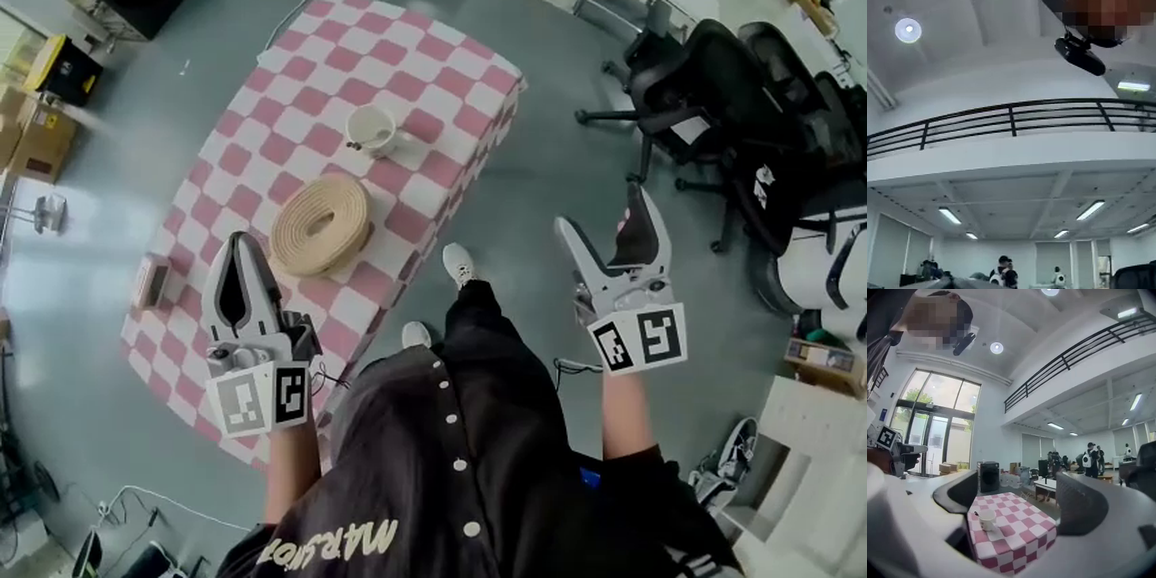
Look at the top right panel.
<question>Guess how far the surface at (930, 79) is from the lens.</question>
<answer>364.8 cm</answer>
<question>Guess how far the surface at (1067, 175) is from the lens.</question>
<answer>244.9 cm</answer>
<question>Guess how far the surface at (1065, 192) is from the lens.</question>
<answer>328.2 cm</answer>
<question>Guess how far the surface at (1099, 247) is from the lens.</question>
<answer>582.1 cm</answer>
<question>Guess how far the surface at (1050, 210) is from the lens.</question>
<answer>385.6 cm</answer>
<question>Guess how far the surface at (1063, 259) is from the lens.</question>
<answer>538.6 cm</answer>
